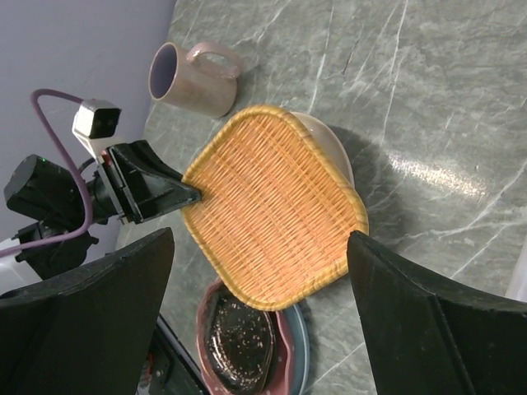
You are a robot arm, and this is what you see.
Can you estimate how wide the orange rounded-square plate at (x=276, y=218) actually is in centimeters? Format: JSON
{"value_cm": 20.7}

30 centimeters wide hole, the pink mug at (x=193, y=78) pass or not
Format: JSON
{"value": true}

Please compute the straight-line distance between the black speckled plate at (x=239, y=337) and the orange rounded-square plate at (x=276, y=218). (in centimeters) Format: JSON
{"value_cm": 19.8}

